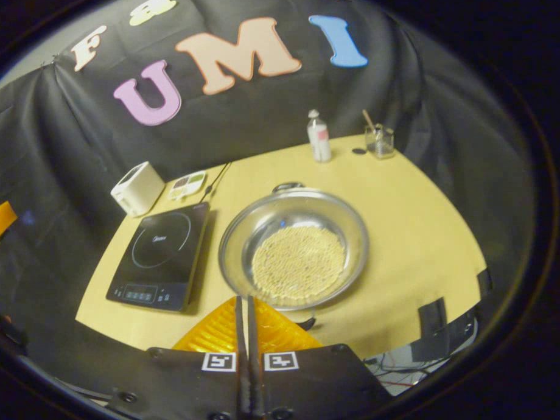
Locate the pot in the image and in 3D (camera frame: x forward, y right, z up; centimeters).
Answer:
[293,248], at (39.3, 3.0, -8.7)

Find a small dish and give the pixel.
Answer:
(188, 184)

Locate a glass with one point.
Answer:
(379, 141)

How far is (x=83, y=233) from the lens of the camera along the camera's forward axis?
0.569m

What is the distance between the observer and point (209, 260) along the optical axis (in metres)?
0.418

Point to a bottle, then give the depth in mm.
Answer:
(318, 137), 559 mm

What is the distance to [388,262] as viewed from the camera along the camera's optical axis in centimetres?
32.9

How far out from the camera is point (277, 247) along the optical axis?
0.402m

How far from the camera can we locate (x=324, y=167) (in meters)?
0.619

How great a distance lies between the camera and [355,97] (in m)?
0.603

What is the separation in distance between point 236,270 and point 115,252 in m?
0.521

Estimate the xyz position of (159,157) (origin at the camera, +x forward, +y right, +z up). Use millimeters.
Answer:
(703, -507, 266)

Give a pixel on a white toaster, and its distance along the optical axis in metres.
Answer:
(137, 188), 0.592 metres

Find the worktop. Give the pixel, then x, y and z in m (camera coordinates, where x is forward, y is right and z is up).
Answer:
(398, 223), at (0.391, 0.276, -0.032)

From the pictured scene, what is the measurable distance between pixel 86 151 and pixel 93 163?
3.42 inches

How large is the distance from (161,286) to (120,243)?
406 mm

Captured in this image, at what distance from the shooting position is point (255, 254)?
0.395 metres

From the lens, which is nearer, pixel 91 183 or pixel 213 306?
pixel 213 306

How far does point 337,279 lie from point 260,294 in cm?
13.8

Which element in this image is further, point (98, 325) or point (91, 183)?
point (91, 183)

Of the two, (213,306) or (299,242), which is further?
(299,242)

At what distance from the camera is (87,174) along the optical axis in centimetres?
60.4

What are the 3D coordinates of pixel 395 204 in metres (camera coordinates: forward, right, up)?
(0.436, 0.298, 0.019)
